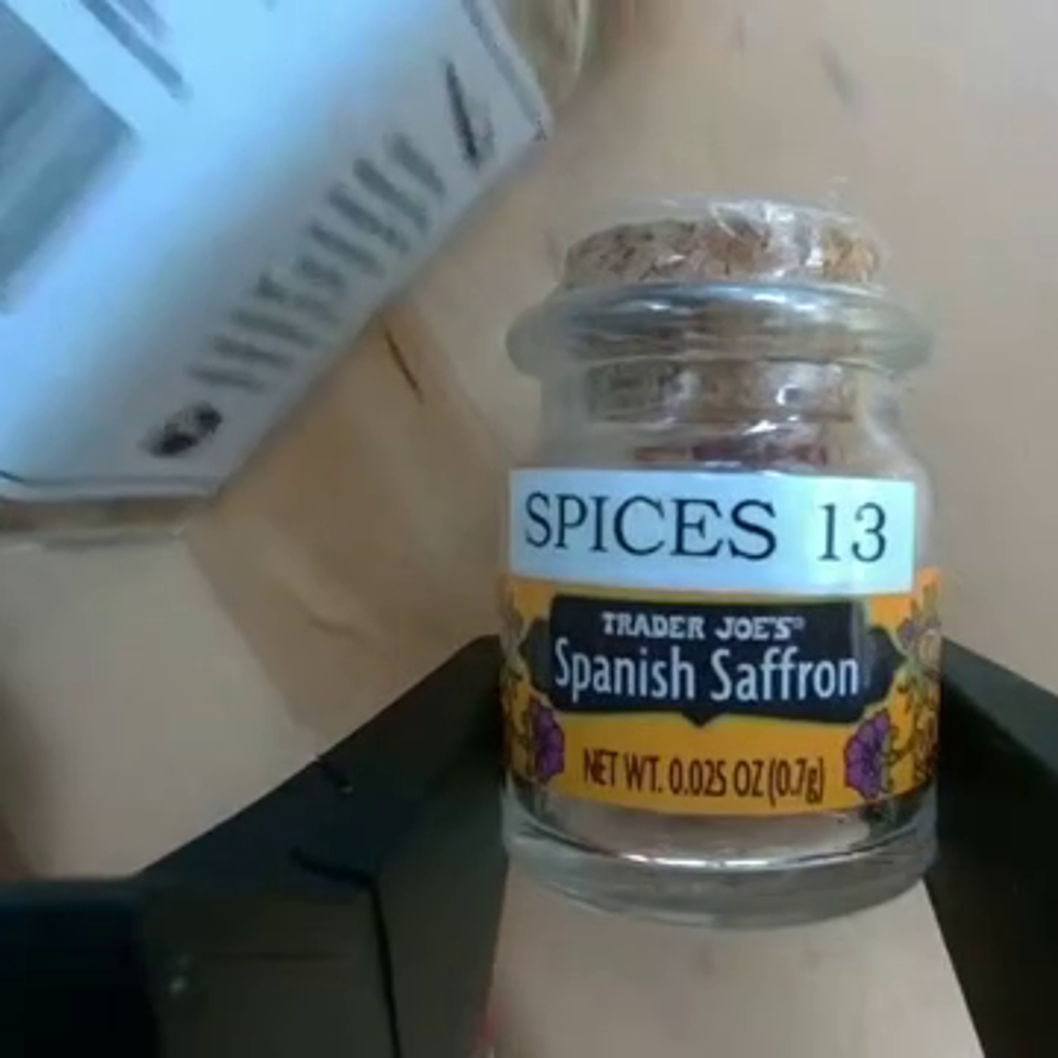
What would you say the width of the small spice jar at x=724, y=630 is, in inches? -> Somewhere near 1.4 in.
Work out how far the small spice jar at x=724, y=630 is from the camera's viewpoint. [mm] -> It's 75 mm away.
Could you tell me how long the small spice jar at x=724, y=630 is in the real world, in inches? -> My estimate is 2.3 in.
